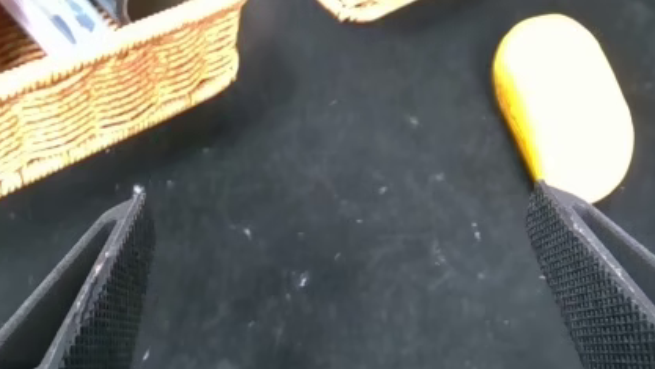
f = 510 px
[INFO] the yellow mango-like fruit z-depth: 0.271 m
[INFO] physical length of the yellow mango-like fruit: 0.107 m
